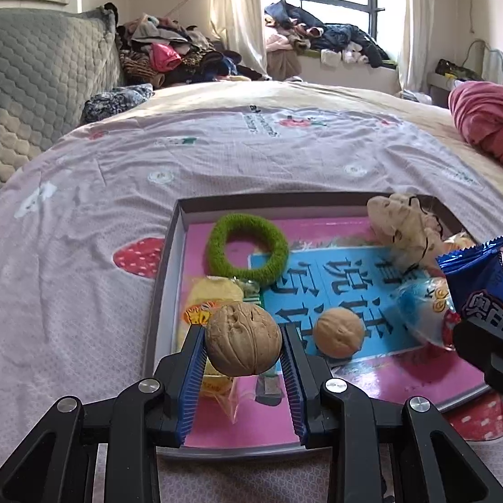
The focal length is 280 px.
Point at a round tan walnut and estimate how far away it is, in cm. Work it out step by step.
Position in the image: (243, 340)
Edge pixels: (205, 339), (282, 339)
Span in the image = 282 − 205 = 77 px
True span ≈ 3.1 cm
Distance from the camera = focal length × true span ÷ span in the image = 280 × 3.1 ÷ 77 = 11.3 cm
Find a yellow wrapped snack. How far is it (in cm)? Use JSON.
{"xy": [216, 292], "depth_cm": 18.7}
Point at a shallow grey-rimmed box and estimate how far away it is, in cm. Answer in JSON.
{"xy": [165, 294], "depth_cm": 19.9}
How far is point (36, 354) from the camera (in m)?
0.17
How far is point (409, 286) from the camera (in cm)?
17.6
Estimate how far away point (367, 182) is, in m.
0.34
